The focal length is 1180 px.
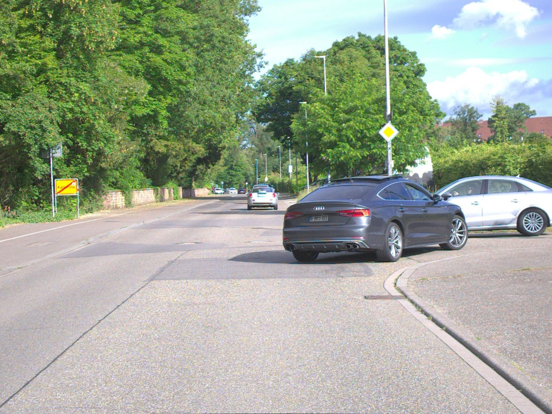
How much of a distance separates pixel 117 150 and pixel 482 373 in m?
46.4

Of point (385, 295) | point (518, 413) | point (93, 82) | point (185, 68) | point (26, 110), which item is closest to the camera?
point (518, 413)

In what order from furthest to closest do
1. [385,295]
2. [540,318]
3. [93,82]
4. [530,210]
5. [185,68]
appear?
[185,68] > [93,82] > [530,210] > [385,295] > [540,318]

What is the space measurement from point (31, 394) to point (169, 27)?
2535 inches

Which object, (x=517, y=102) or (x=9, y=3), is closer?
(x=517, y=102)

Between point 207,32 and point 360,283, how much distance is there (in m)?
63.6

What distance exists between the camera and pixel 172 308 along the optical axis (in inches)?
549

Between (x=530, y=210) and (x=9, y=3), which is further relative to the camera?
(x=9, y=3)

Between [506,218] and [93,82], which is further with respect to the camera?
[93,82]

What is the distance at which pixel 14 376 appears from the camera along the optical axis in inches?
375

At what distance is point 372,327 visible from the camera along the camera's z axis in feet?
39.9

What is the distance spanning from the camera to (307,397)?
825cm

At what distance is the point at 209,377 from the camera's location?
923cm

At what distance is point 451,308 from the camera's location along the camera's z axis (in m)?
13.6

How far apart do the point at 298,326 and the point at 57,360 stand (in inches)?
116

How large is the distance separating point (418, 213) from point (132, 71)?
128 feet

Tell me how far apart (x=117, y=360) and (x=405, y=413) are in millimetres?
3298

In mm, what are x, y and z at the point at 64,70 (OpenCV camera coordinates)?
(-9215, -5923, 51439)

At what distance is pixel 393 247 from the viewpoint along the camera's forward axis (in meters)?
19.1

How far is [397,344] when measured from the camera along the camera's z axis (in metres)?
10.9

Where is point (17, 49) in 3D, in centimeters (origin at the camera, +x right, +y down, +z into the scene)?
(-1057, -640, 4829)

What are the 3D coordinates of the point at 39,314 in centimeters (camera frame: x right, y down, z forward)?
(-283, 128, 1415)

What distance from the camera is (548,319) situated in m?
12.1
